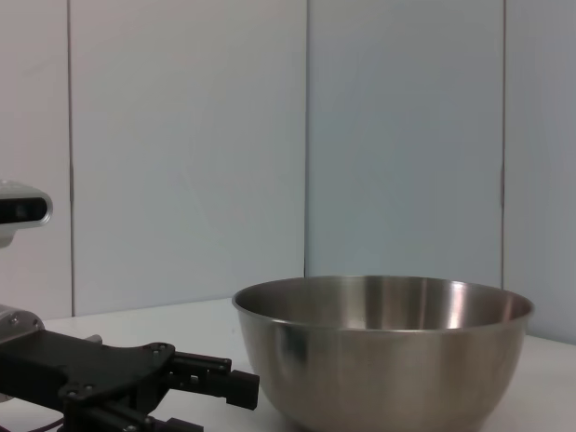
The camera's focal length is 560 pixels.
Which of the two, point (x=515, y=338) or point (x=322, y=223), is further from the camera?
I'd go with point (x=322, y=223).
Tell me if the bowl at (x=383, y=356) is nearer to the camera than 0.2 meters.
No.
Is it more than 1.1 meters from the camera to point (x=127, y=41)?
No.
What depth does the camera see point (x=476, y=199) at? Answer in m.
0.756 meters or so.
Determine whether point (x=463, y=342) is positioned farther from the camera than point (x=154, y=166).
No.
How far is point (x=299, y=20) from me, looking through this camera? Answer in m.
Point (x=299, y=20) sits about 0.963 meters away.
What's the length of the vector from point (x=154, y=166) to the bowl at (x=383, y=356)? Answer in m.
I'd say 0.582 meters.
